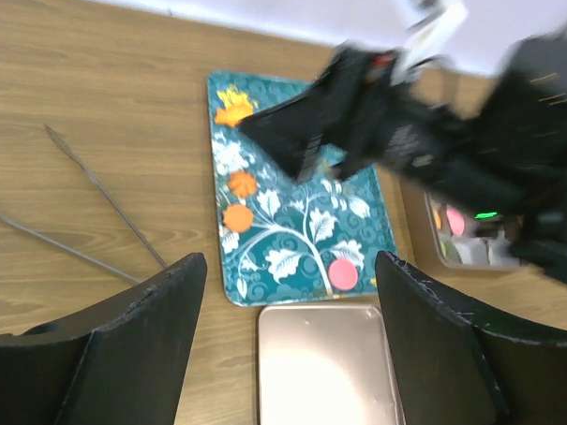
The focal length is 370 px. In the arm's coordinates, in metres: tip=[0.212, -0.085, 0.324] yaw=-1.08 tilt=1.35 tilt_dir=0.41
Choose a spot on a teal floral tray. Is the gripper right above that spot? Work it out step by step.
Teal floral tray: pixel (304, 242)
Spot straight below the gripper: (203, 347)
Error right in the image ≈ 0.123 m
Error up in the image ≈ 0.144 m
Image right, in the arm's axes = (cos(yaw), sin(yaw)) = (cos(-1.08), sin(-1.08)) = (0.471, -0.882)
Image up, in the arm's axes = (-sin(yaw), cos(yaw)) = (0.882, 0.471)
Move = error right · image right + error up · image up = 0.123 · (0.471, -0.882) + 0.144 · (0.882, 0.471) = (0.185, -0.041) m
New position = tip + move = (0.212, -0.085) + (0.185, -0.041) = (0.397, -0.126) m
Distance to move = √(0.185² + (-0.041)²) = 0.189 m
Lined up (within 0.02 m)? 0.189 ≥ 0.02, so no
